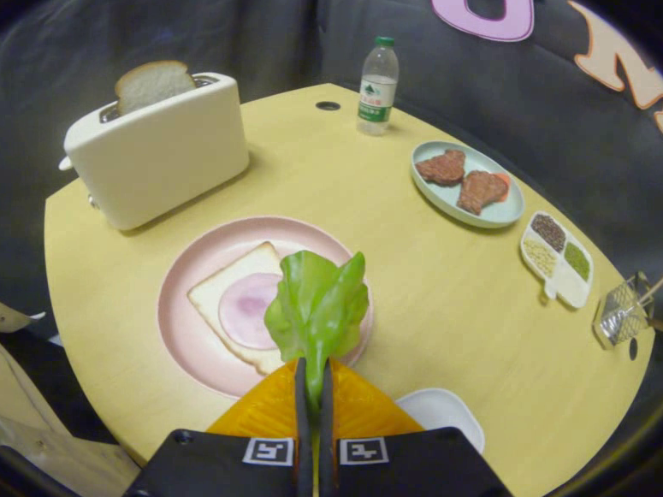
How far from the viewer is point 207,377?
0.665 ft

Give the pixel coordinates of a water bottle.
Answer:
(377, 88)

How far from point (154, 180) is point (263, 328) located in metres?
0.231

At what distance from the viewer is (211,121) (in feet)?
0.888

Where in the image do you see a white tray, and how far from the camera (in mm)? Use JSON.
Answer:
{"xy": [449, 413], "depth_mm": 207}

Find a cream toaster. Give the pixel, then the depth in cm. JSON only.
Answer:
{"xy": [157, 154], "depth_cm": 25.0}

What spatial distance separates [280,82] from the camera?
720 millimetres

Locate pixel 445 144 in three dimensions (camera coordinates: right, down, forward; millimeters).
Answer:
(206, -215, 446)

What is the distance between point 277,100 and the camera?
1.880 feet

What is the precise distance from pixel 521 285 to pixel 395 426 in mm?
335

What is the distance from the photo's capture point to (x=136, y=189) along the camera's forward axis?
0.857 ft

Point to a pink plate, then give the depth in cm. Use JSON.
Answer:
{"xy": [192, 339], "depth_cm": 22.8}

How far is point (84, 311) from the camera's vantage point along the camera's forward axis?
0.232 m

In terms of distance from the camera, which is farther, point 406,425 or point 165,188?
point 165,188

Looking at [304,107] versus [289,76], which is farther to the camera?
[289,76]

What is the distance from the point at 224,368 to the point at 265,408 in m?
0.154

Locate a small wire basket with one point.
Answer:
[626, 310]

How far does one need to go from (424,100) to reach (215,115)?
22.38 inches

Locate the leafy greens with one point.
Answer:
(318, 304)

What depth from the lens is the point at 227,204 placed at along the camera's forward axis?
13.78 inches

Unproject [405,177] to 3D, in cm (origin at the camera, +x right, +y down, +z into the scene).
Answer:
(11.7, -12.9, 42.1)

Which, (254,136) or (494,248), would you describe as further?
(254,136)

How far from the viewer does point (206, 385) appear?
0.627ft
